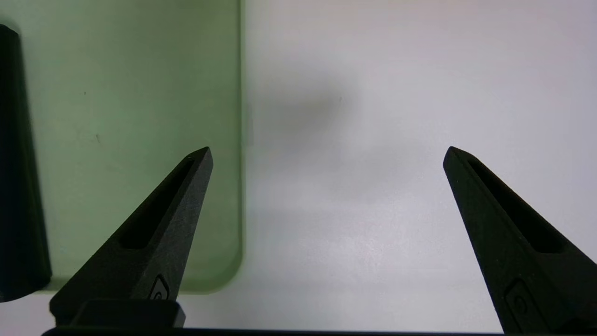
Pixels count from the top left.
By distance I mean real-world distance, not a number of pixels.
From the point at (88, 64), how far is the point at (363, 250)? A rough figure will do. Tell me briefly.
~24 cm
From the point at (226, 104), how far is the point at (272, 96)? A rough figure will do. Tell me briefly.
~3 cm
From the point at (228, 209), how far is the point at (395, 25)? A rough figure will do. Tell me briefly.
~18 cm
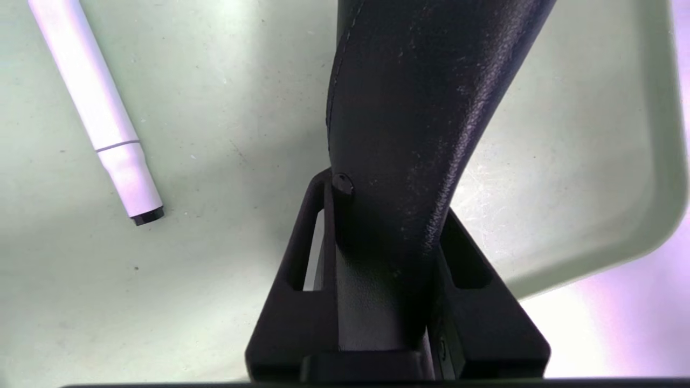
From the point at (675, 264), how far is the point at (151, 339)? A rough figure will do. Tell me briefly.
~31 cm
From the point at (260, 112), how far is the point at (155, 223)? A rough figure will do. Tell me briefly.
~8 cm
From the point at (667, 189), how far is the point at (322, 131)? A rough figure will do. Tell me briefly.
~20 cm
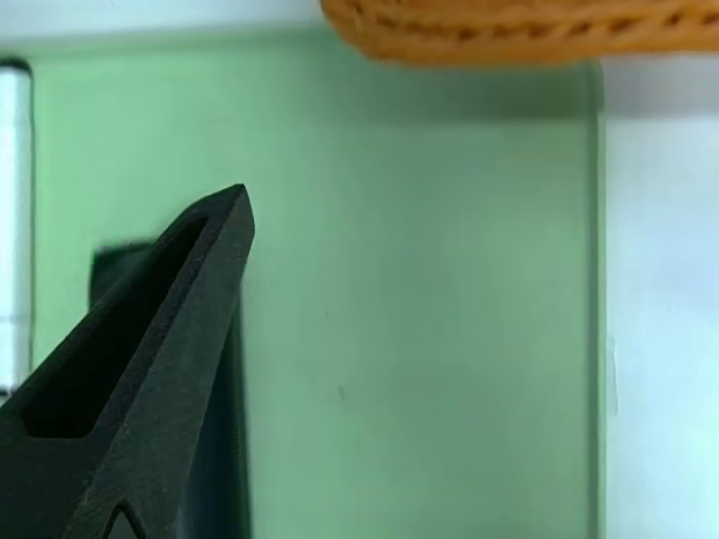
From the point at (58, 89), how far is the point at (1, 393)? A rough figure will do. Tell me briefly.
~14 cm
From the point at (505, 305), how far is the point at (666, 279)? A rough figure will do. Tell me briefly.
~6 cm
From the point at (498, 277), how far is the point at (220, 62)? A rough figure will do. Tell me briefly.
~15 cm
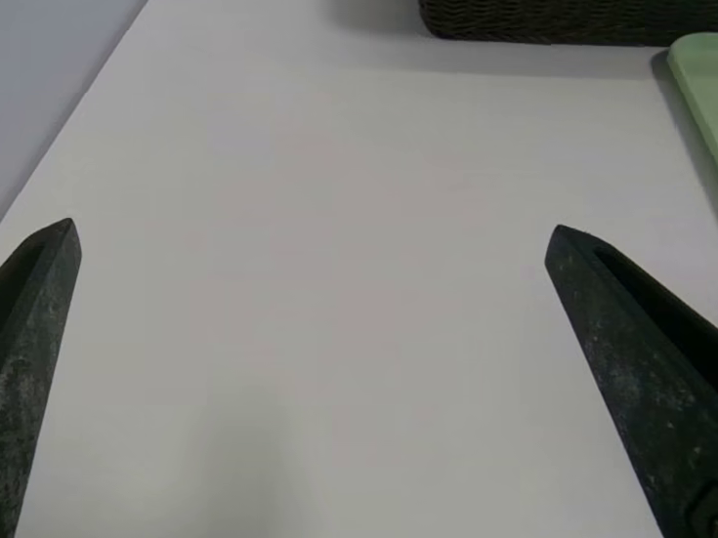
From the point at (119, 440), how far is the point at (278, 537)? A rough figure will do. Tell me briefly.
~8 cm
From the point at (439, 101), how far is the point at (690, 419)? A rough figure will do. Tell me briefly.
~39 cm
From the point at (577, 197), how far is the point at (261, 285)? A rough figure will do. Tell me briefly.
~19 cm
